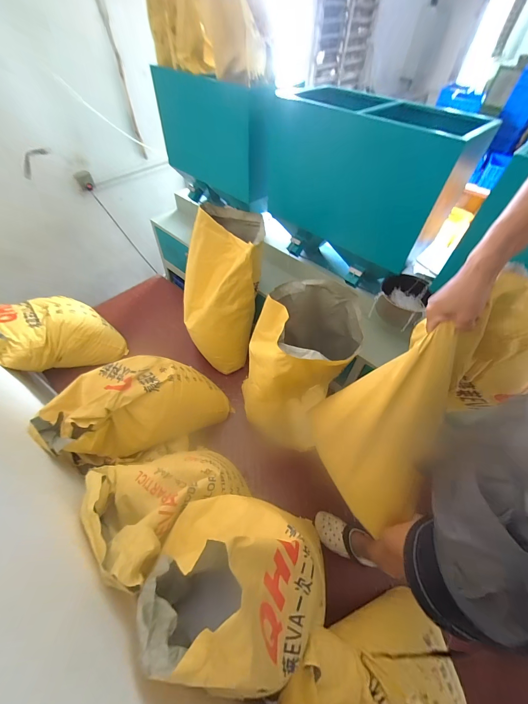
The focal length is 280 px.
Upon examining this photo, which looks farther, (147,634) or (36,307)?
(36,307)

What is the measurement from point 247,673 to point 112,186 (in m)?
2.001

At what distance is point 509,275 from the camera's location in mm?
386

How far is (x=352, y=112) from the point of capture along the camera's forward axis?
2.546 ft

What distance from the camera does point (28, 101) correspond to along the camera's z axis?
115.1 cm

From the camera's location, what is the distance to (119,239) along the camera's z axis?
5.613 feet

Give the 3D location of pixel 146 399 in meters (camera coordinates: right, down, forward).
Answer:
(-0.378, 0.152, 0.889)

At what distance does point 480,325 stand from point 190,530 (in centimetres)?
72.5

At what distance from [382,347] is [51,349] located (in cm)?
133.9

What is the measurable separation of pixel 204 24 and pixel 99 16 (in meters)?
0.601

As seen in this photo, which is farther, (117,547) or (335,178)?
(335,178)

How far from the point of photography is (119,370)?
0.960m

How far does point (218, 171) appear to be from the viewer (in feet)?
4.304

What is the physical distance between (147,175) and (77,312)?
3.071ft

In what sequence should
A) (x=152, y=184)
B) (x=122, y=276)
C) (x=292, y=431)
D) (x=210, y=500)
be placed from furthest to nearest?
(x=122, y=276) → (x=152, y=184) → (x=292, y=431) → (x=210, y=500)

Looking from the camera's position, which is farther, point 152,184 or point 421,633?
point 152,184

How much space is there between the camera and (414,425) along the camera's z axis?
1.879 ft

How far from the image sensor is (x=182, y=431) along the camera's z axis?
1.029 metres

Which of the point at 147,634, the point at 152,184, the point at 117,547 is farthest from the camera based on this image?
the point at 152,184

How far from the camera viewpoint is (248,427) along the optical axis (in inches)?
49.93

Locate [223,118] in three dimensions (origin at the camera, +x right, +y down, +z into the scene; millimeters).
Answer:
(-163, -928, 1096)

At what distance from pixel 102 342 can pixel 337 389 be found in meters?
1.127

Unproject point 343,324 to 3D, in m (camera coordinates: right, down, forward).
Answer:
(0.292, -0.102, 1.016)
